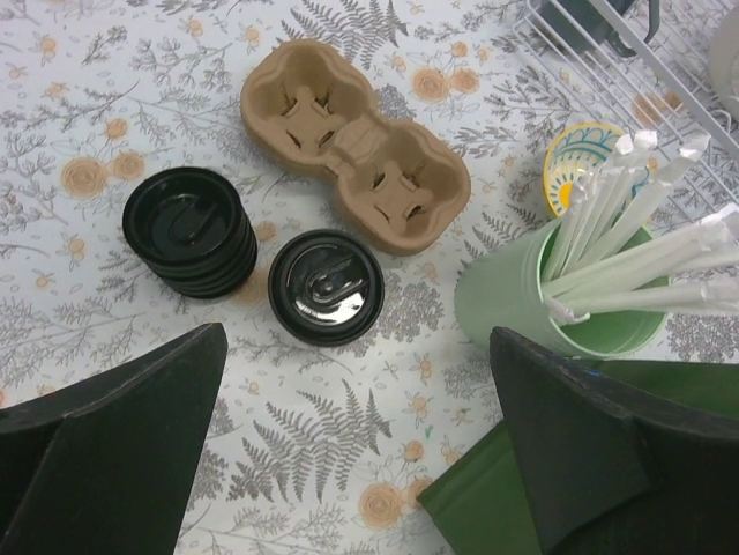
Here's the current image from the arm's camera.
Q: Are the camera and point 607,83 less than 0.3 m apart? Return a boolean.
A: False
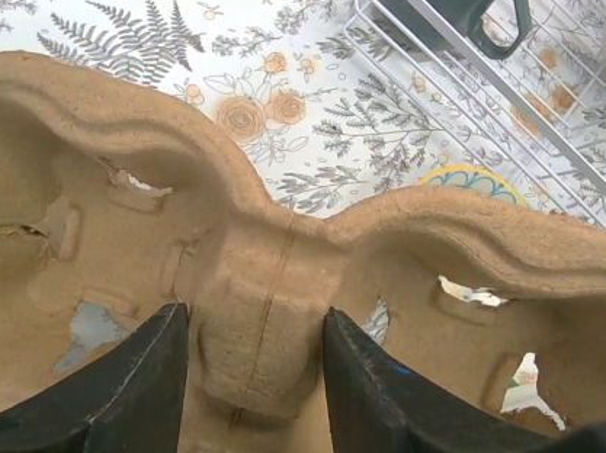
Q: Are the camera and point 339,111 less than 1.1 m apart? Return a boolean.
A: True
